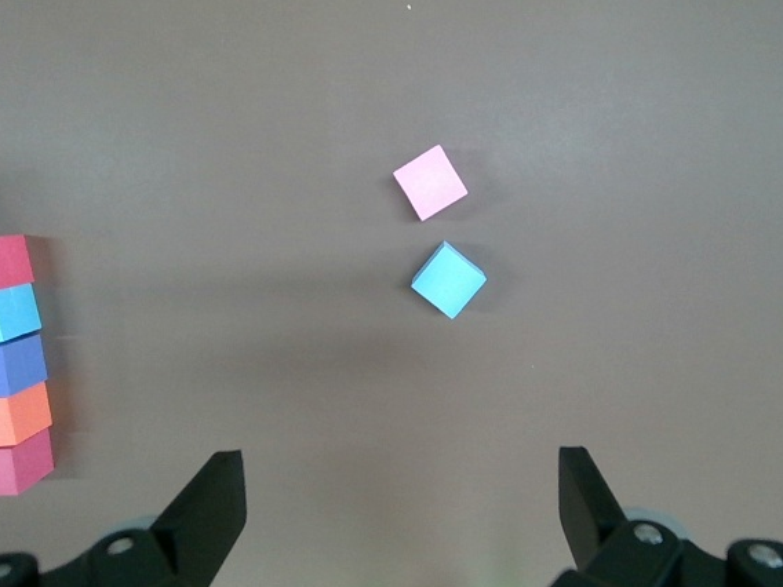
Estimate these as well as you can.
Query: If the arm adds an item to the right end of the row formed by the pink block at 429,179 and the light blue block at 15,316, which one does it go next to, the light blue block at 15,316 or the pink block at 429,179?
Result: the pink block
Query: Of the left or right border of the picture, which does the light blue block at 15,316 sit away from?
Result: right
Query: Does a push to the left in the image carry the pink block at 429,179 away from or toward the red block at 13,269?
Result: toward
